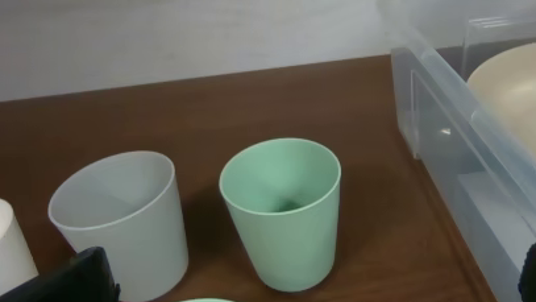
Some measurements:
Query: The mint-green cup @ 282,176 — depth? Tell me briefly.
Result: About 31.5 cm from the camera.
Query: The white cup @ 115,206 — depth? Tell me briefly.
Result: About 31.1 cm from the camera.
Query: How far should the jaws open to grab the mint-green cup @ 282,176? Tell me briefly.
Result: Something like 6.5 cm.
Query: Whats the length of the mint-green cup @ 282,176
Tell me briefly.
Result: My estimate is 10.1 cm.
